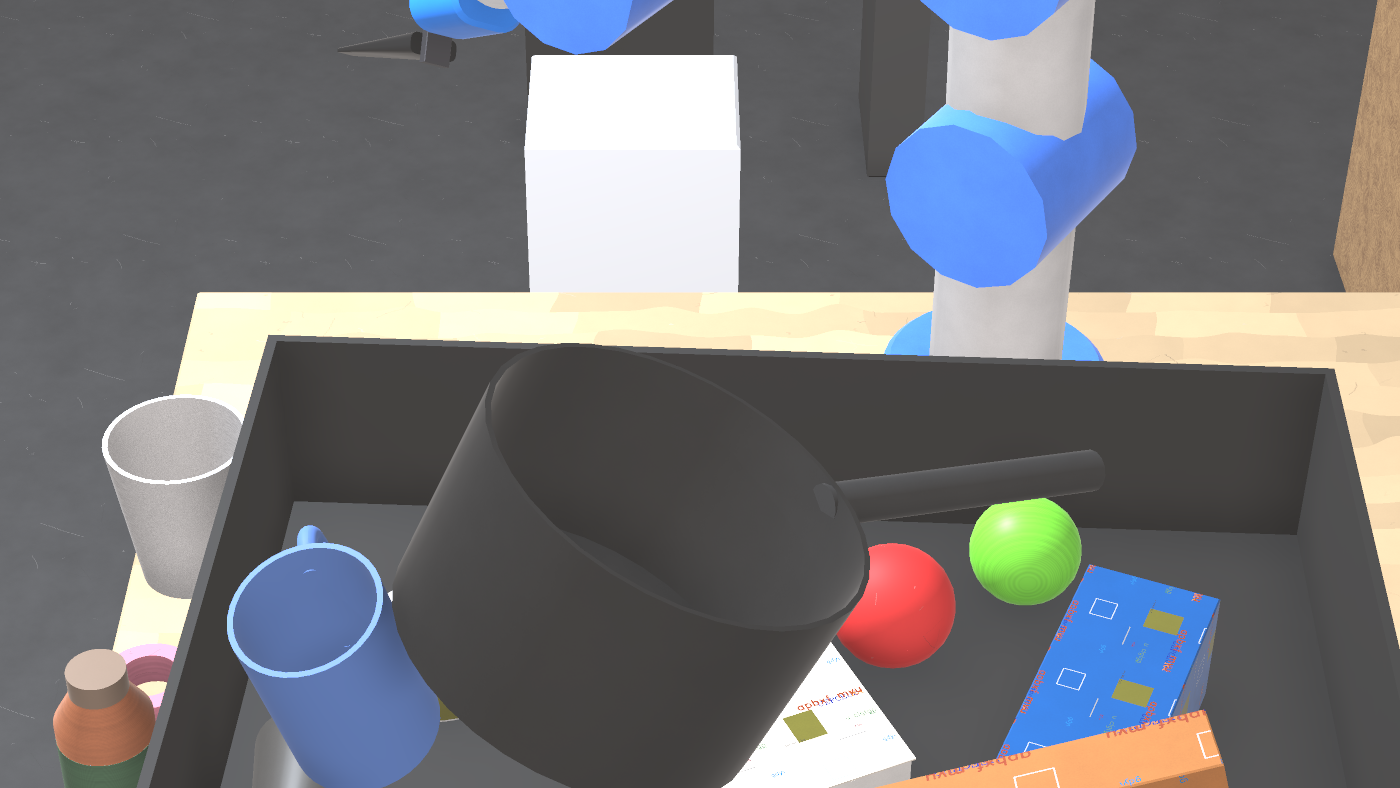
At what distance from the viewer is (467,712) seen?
1.25 m

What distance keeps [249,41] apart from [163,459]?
6.818 feet

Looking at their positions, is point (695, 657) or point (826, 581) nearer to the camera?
point (695, 657)

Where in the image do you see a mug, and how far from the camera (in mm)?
[346, 698], 1281 mm

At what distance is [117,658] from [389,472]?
27.7cm

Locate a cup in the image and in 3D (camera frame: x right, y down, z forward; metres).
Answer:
[174,506], at (-0.288, 0.062, 1.503)

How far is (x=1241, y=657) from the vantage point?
4.982ft

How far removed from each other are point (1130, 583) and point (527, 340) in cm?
47.0

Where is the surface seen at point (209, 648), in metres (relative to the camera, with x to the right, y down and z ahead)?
(-0.249, 0.129, 1.395)

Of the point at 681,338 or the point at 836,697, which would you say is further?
the point at 681,338

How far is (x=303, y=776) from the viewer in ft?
4.44

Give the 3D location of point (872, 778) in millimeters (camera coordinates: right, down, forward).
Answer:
(88, 197, 1409)

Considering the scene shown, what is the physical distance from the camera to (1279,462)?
5.154 feet

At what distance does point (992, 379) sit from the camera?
5.068ft

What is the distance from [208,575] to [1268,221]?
2090 mm

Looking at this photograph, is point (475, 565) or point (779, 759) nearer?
point (475, 565)

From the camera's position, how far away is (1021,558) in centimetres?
151.3

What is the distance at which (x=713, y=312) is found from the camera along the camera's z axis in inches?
70.18

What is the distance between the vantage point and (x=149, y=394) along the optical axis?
296.2cm
